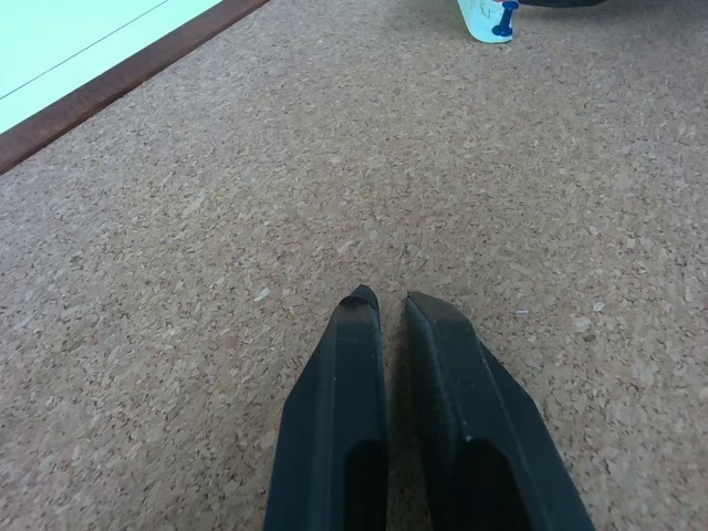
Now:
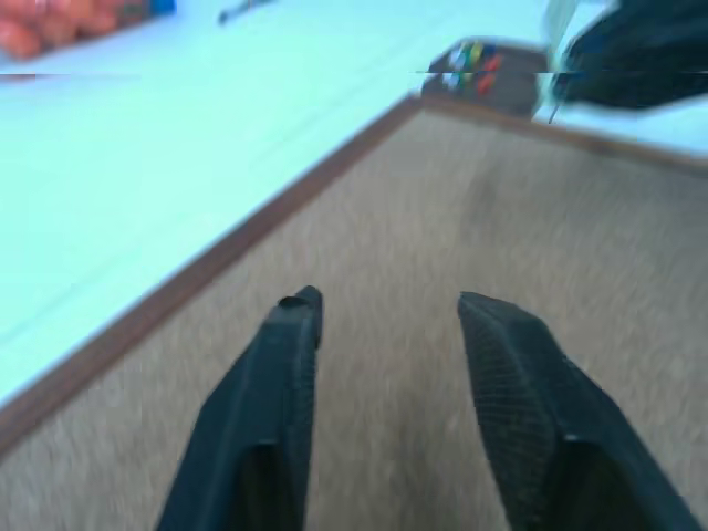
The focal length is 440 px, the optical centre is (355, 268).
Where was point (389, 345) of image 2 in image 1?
[287, 171]
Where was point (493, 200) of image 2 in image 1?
[432, 23]
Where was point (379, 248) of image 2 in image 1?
[291, 76]
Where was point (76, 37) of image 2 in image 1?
out of view
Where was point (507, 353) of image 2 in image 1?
on the gripper
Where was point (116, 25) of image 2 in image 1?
out of view
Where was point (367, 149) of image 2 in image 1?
out of view
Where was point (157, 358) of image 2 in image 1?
[15, 199]
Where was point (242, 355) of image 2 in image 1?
on the gripper
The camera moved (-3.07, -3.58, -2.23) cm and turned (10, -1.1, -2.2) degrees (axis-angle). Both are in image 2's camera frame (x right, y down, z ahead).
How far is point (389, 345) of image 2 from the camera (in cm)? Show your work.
Same point in image 1: (287, 171)
Lens distortion: small
Corrected for the turn = (287, 171) rotated by (-10, 1.1, 2.2) degrees = (299, 247)
Disparity in y = 247 - 345 = -98 px
Pixels from centre = 247 - 268 = -21 px
Depth = (focal length * move down - pixels from centre * move ahead) / disparity = (440 * (-3.58) - (-21) * (-2.23)) / (-98) = (-1575.2 - 46.83) / (-98) = -1622.03 / (-98) = 16.6 cm
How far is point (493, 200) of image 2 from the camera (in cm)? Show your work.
Same point in image 1: (432, 23)
Lens distortion: small
Corrected for the turn = (432, 23) rotated by (-10, 1.1, 2.2) degrees = (442, 118)
Disparity in y = 118 - 200 = -82 px
Pixels from centre = 118 - 268 = -150 px
Depth = (focal length * move down - pixels from centre * move ahead) / disparity = (440 * (-3.58) - (-150) * (-2.23)) / (-82) = (-1575.2 - 334.5) / (-82) = -1909.7 / (-82) = 23.3 cm
